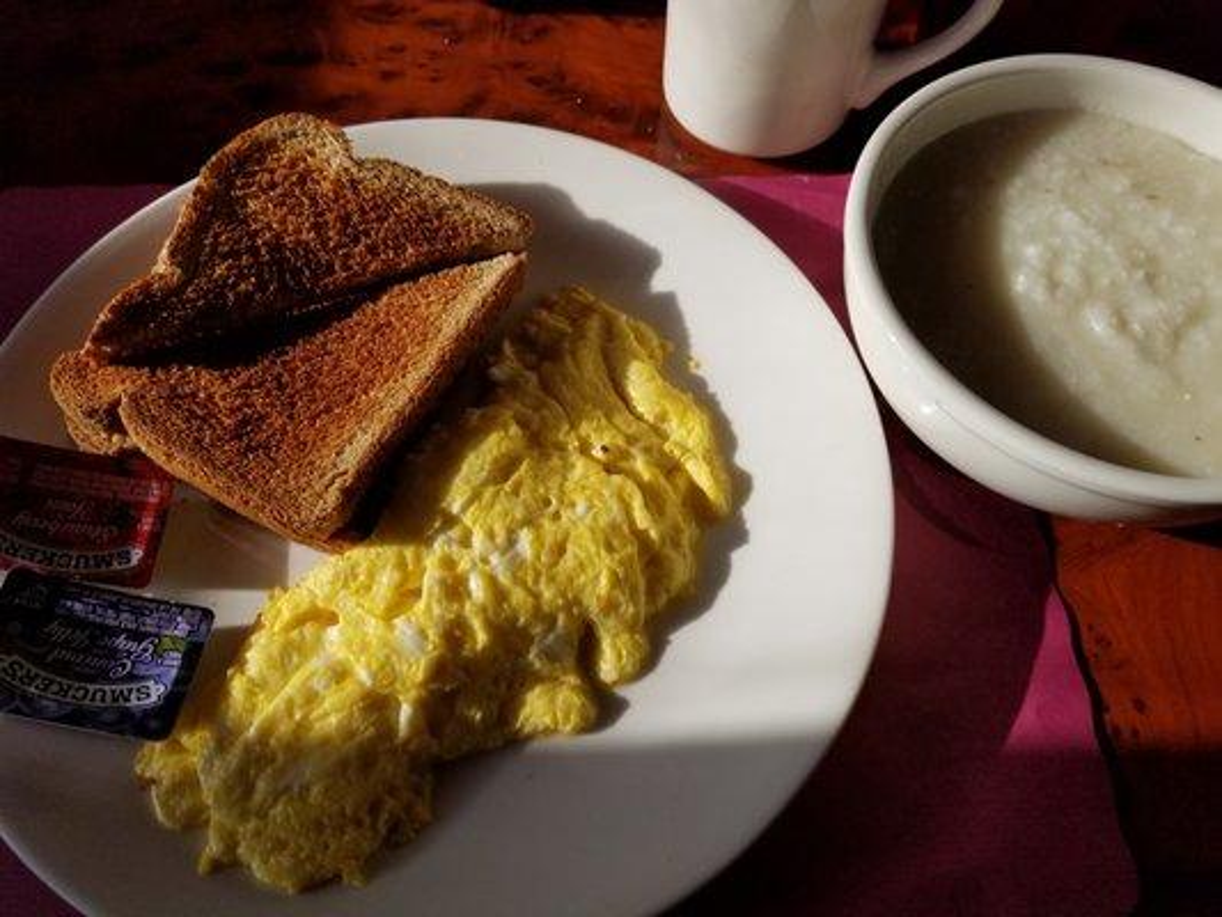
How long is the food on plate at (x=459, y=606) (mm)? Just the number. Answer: 172
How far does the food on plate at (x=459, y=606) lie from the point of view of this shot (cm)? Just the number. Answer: 42.1
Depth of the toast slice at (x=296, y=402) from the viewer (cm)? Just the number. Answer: 45.6
